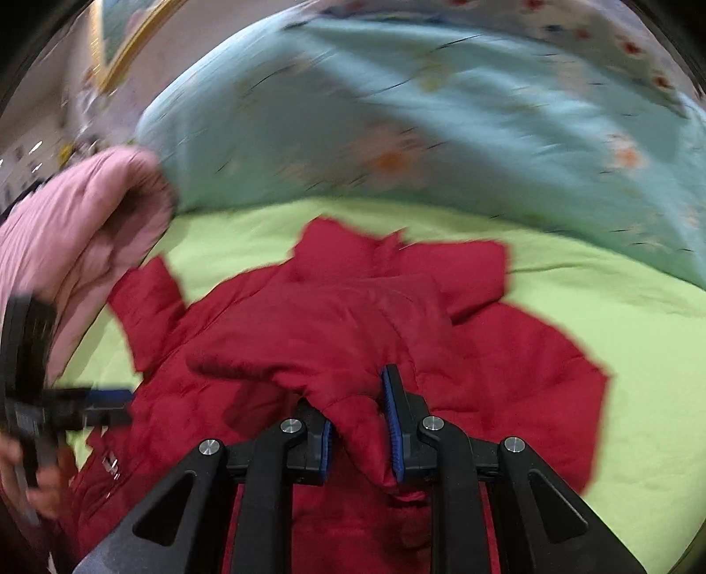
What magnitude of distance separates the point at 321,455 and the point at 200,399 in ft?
0.70

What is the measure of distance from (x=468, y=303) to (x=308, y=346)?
0.565 feet

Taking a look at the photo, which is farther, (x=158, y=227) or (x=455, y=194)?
(x=158, y=227)

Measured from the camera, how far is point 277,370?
0.354 feet

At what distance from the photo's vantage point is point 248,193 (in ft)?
1.46

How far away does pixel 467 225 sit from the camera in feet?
1.05

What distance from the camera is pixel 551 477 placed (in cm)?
5.1

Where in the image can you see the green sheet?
(640, 375)

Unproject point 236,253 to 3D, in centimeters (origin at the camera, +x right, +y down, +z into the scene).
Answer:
(-20.4, -8.1, 41.9)

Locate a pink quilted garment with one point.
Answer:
[75,230]

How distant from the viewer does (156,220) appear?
533 millimetres

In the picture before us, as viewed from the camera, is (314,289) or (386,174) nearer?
(314,289)

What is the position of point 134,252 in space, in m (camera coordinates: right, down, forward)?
(-0.564, -0.124, 0.505)

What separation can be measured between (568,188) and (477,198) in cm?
12.2

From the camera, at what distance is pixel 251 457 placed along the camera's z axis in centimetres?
6.6

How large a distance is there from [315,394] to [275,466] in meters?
0.04

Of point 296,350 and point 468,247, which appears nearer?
point 296,350

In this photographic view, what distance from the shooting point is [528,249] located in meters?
0.28

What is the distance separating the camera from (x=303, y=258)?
31.4 centimetres
